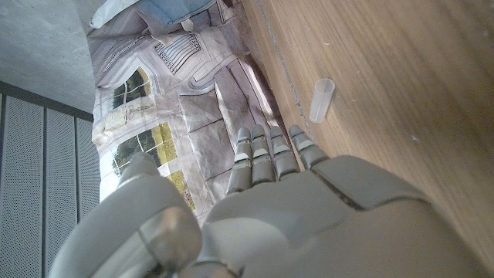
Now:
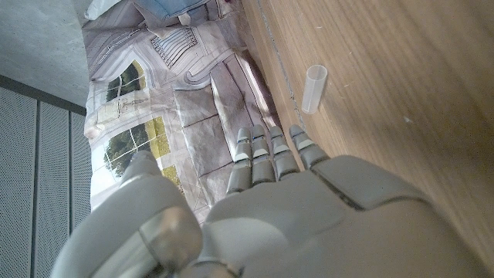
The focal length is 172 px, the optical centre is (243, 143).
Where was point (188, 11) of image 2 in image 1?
[191, 17]
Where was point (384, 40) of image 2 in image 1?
[392, 65]
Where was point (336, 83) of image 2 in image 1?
[343, 95]
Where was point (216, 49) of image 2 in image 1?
[219, 55]
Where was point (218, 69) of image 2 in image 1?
[222, 73]
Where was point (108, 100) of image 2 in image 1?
[114, 106]
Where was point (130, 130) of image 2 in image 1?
[137, 136]
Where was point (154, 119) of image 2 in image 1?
[160, 125]
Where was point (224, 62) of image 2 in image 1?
[227, 67]
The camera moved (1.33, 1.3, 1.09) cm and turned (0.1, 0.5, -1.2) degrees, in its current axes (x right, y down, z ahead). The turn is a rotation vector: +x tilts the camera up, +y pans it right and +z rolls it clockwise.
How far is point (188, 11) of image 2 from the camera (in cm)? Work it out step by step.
Match in image 1: (191, 17)
Lens distortion: small, but non-square pixels can throw off triangulation
Depth ≈ 83.0 cm
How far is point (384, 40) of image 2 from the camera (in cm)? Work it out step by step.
Match in image 1: (392, 65)
Lens distortion: small, but non-square pixels can throw off triangulation
Depth ≈ 11.0 cm
